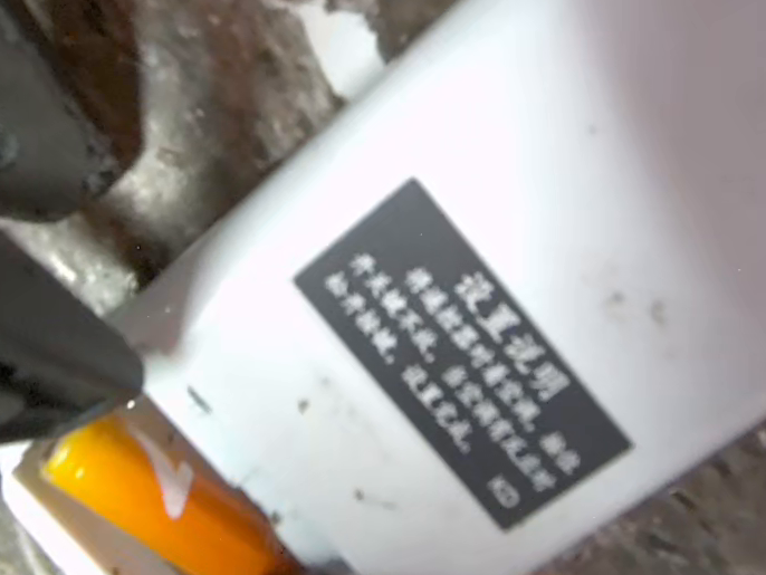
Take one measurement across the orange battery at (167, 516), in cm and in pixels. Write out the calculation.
Actual size: about 1.1 cm
Edges: (147, 547), (201, 466)
Size in pixels = sqrt((201 - 147)^2 + (547 - 466)^2) = 97 px
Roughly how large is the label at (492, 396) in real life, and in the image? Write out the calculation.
Actual size: about 3.6 cm
Edges: (351, 228), (569, 488)
Size in pixels = sqrt((569 - 351)^2 + (488 - 228)^2) = 339 px
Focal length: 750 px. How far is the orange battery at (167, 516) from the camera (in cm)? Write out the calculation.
Depth = focal length * actual size / size in pixels = 750 * 1.1 / 97 = 8.5 cm
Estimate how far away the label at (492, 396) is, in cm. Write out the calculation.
Depth = focal length * actual size / size in pixels = 750 * 3.6 / 339 = 8.0 cm
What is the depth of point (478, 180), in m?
0.08
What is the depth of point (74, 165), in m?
0.09
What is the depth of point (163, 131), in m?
0.10
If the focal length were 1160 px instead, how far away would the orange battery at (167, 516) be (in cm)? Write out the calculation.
Depth = focal length * actual size / size in pixels = 1160 * 1.1 / 97 = 13.2 cm
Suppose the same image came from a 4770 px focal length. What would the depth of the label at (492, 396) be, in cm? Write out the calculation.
Depth = focal length * actual size / size in pixels = 4770 * 3.6 / 339 = 50.7 cm
